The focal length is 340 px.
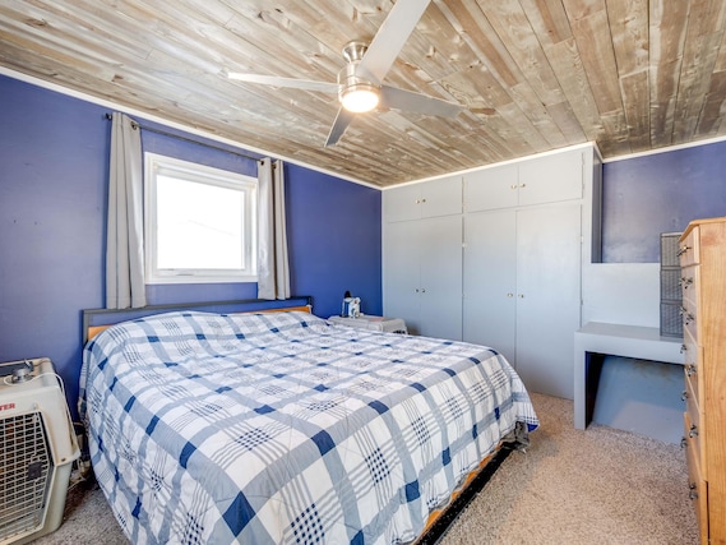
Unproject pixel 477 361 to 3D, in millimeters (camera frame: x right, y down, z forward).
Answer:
(697, 544, 2081)

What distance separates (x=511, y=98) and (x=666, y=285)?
168 cm

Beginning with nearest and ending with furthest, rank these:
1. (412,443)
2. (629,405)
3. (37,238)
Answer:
(412,443) → (37,238) → (629,405)

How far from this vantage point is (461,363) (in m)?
1.99

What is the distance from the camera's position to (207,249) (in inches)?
120

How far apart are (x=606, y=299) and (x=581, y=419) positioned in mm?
1068

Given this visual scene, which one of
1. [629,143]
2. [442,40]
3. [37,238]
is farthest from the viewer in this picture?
[629,143]

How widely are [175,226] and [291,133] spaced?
1.26 meters

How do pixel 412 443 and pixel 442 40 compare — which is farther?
pixel 442 40

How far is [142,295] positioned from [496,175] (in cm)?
356

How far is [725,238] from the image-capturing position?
4.34ft

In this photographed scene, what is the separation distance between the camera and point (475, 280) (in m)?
3.96

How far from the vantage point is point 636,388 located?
2.66 m

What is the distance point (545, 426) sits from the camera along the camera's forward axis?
2.71 meters

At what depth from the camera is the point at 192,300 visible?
2.87 meters

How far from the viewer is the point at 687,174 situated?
10.5 feet

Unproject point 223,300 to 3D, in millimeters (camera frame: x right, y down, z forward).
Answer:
(-1256, 254, 3066)

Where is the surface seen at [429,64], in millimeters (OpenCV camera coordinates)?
(375, -1179, 1939)

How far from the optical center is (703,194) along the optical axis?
3115mm

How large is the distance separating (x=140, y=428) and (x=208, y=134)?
248cm

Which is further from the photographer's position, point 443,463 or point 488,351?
point 488,351

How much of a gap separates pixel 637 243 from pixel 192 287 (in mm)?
4249
